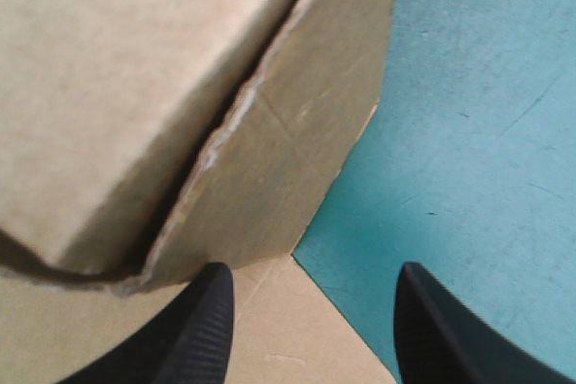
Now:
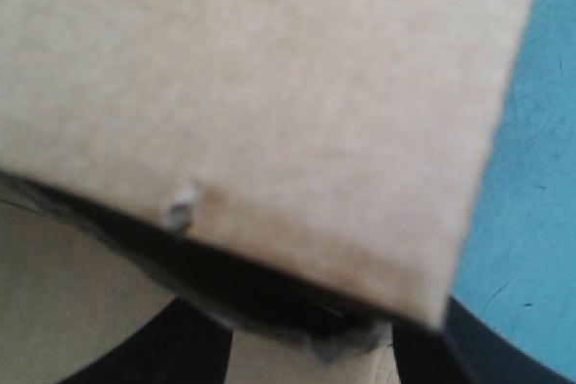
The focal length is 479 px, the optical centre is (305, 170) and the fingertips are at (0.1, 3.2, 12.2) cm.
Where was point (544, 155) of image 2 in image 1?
[475, 86]
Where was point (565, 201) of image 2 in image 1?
[484, 131]
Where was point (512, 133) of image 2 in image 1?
[451, 62]
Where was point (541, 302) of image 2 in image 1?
[442, 213]
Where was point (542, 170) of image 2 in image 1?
[470, 100]
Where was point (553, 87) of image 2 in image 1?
[497, 23]
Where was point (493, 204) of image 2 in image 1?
[420, 125]
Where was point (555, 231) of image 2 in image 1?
[468, 156]
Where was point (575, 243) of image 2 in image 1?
[483, 168]
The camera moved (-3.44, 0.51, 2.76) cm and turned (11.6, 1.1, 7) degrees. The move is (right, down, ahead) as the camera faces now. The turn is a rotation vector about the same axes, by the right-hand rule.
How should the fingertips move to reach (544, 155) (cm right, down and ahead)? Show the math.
Match in image 1: (475, 86)
Lens distortion: small
Without the rotation = (475, 86) rotated by (-11.6, -1.1, -7) degrees = (456, 165)
Parallax in x = 456 − 544 = -88 px
Pixels from centre = 456 − 305 = 151 px
Depth = (focal length × move right − pixels from centre × move ahead) / parallax = (479 × (-3.44) − 151 × 2.76) / (-88) = (-1647.76 − 416.76) / (-88) = -2064.52 / (-88) = 23.5 cm
Right of the camera = (x − centre x) × depth / focal length = (544 − 305) × 23.5 / 479 = 11.7 cm
Down from the camera = (y − centre y) × depth / focal length = (155 − 170) × 23.5 / 479 = -0.7 cm
Offset = (right, down, depth) − fingertips = (11.7, -0.7, 23.5) − (0.1, 3.2, 12.2) = (11.6, -3.9, 11.3) cm
Between the fingers? no
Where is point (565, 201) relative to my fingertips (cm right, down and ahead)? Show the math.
Match in image 1: (484, 131)
Lens distortion: small
Without the rotation = (484, 131) rotated by (-11.6, -1.1, -7) degrees = (473, 207)
Parallax in x = 473 − 565 = -92 px
Pixels from centre = 473 − 305 = 168 px
Depth = (focal length × move right − pixels from centre × move ahead) / parallax = (479 × (-3.44) − 168 × 2.76) / (-92) = (-1647.76 − 463.68) / (-92) = -2111.44 / (-92) = 23.0 cm
Right of the camera = (x − centre x) × depth / focal length = (565 − 305) × 23.0 / 479 = 12.5 cm
Down from the camera = (y − centre y) × depth / focal length = (201 − 170) × 23.0 / 479 = 1.5 cm
Offset = (right, down, depth) − fingertips = (12.5, 1.5, 23.0) − (0.1, 3.2, 12.2) = (12.4, -1.7, 10.8) cm
Between the fingers? no
